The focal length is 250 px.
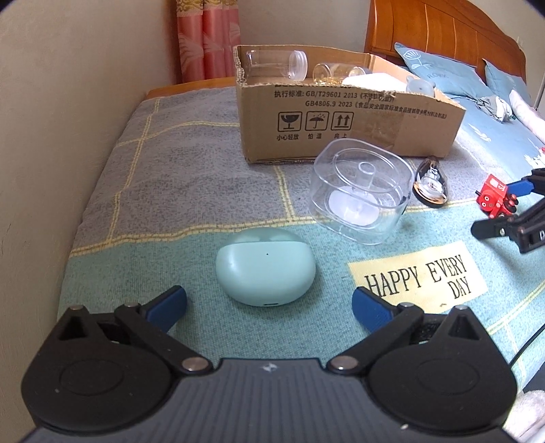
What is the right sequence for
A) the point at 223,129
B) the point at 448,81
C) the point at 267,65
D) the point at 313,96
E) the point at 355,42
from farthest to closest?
the point at 355,42
the point at 448,81
the point at 267,65
the point at 223,129
the point at 313,96

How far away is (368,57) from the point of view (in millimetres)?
365

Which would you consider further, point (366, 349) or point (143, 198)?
point (143, 198)

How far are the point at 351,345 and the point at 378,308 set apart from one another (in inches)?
1.64

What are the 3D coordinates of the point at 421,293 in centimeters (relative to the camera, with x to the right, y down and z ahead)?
(10.7, 4.6, 15.3)

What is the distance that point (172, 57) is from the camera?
57.3 cm

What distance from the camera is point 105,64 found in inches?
8.79

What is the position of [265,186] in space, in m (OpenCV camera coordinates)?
(-0.004, -0.036, 0.215)

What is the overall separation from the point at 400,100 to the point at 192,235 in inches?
8.59

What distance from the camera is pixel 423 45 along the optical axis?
96.7 cm

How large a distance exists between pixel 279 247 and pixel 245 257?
0.021m

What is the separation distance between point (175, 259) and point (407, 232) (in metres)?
0.180

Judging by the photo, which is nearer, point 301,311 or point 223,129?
point 301,311

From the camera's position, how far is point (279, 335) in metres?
0.138

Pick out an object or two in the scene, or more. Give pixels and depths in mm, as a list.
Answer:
- mint earbud case (266, 269): 141 mm

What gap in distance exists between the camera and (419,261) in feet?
0.555

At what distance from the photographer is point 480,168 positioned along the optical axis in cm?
26.5

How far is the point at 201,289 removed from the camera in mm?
155
